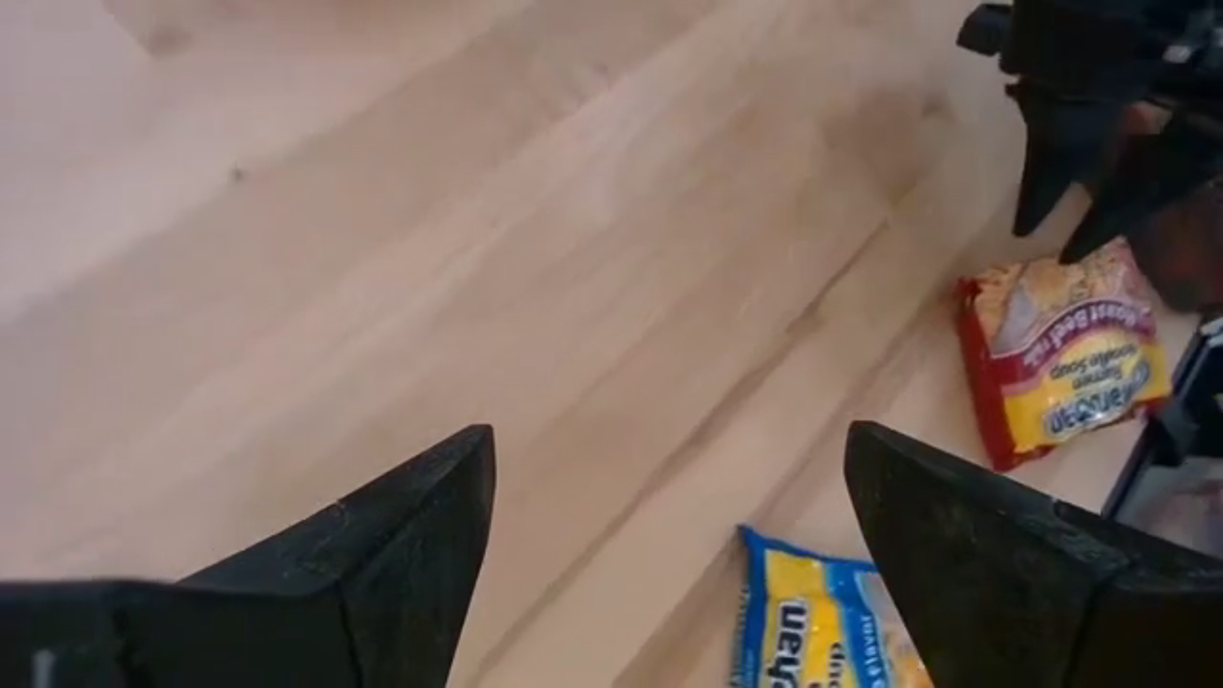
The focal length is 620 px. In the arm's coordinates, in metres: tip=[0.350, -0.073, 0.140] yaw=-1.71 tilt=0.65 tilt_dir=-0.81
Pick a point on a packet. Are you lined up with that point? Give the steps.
Packet: pixel (1055, 322)
Where the gripper would land if lowered straight down: (486, 449)
Error right in the picture ~ 0.293 m
Error up in the picture ~ 0.063 m
Picture right, in the arm's axes = (cos(yaw), sin(yaw)) = (cos(-1.71), sin(-1.71)) = (-0.139, -0.990)
Picture up, in the arm's axes = (-sin(yaw), cos(yaw)) = (0.990, -0.139)
Move = error right * picture right + error up * picture up = 0.293 * (-0.139, -0.990) + 0.063 * (0.990, -0.139) = (0.022, -0.299) m
New position = tip + move = (0.350, -0.073) + (0.022, -0.299) = (0.372, -0.372) m
Distance to move = sqrt(0.022**2 + (-0.299)**2) = 0.300 m
Lined up (within 0.02 m)? 0.300 >= 0.02, so no
